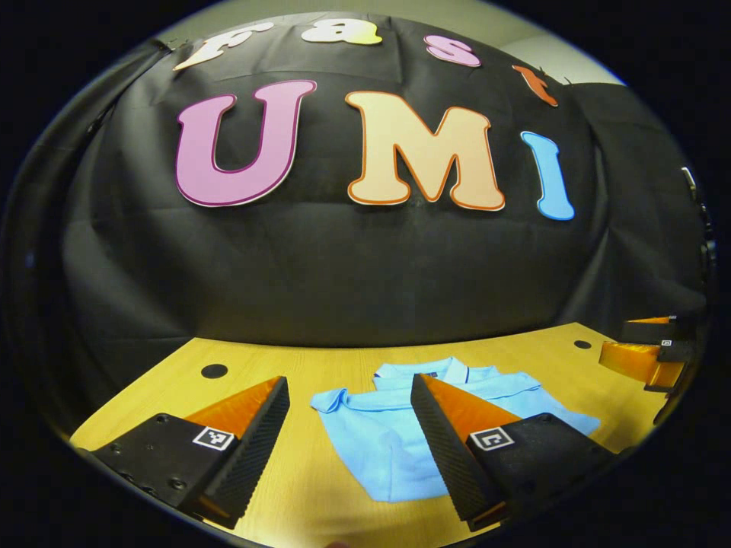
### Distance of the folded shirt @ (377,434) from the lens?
About 24.0 centimeters.

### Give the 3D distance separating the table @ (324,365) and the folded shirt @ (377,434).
20.0 centimeters or so.

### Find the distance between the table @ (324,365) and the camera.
Around 41.4 centimeters.

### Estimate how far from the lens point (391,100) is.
It's about 38.8 centimeters away.

